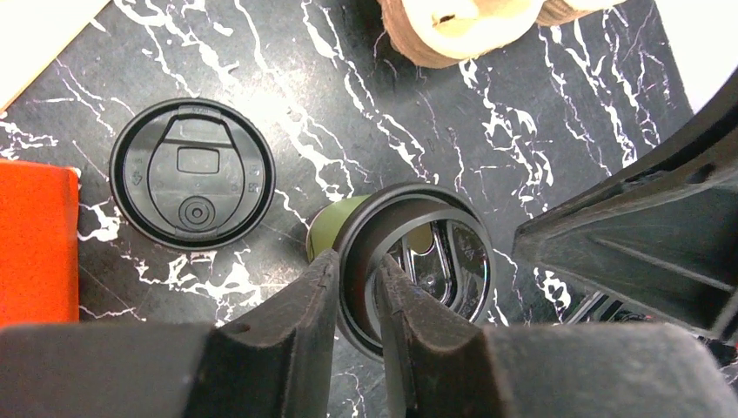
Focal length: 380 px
Prompt: Determine if the black lid at [191, 158] is positioned left of the end effector. Yes or no?
Response: yes

Prompt: What forward distance along the gripper's pointing direction separates the fingertips from the black lid at [191, 158]? Report lengths in inches.
Response: 3 inches

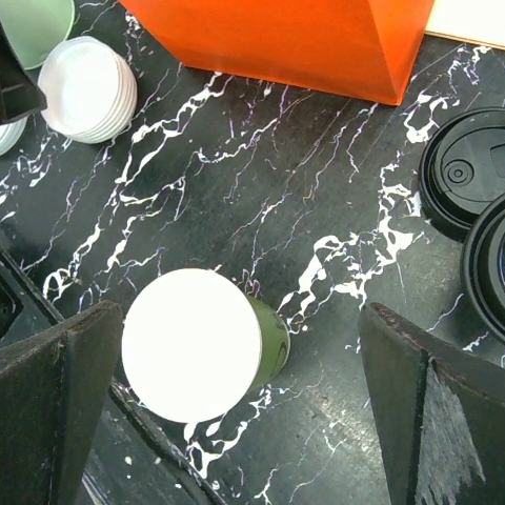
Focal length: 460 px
Prompt: Determine if the black lid at [493, 149] is positioned left of the end effector. Yes or no?
Response: no

Prompt: What forward distance along the gripper's pointing direction separates the fingertips from the orange bag at [336, 46]? Report lengths in inches.
Response: 8 inches

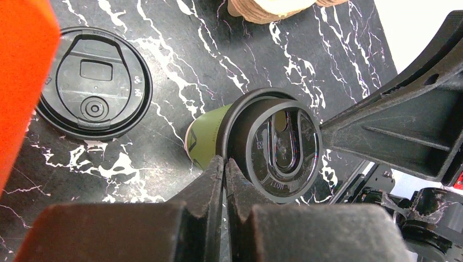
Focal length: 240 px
Prompt: Determine if the black lid at [95, 98] is positioned left of the end effector. Yes or no?
Response: yes

Prompt: What forward distance along the gripper's pointing direction separates the fingertips from the black lid at [95, 98]? Report lengths in inches.
Response: 2 inches

